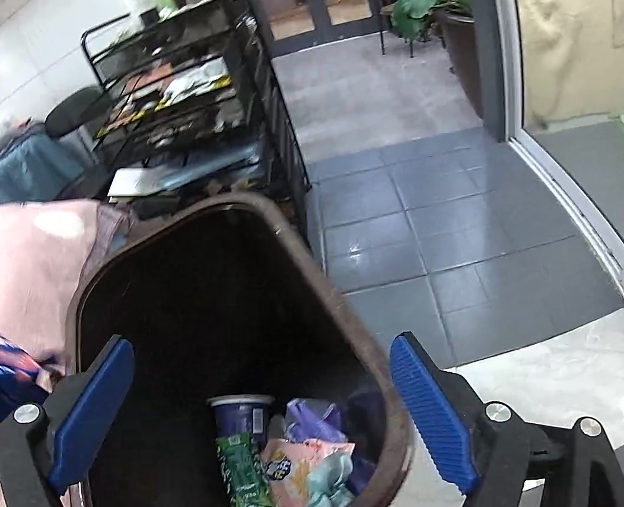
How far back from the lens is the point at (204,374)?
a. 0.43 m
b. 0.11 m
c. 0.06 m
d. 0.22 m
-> a
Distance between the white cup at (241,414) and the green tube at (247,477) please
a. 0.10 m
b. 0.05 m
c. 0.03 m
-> a
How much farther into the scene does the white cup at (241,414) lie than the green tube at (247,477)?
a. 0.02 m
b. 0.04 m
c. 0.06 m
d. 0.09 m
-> d
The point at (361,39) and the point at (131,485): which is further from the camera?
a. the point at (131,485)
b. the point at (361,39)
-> b
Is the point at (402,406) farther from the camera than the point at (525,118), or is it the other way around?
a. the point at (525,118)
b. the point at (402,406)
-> a
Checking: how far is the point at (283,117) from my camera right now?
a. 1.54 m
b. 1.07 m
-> b
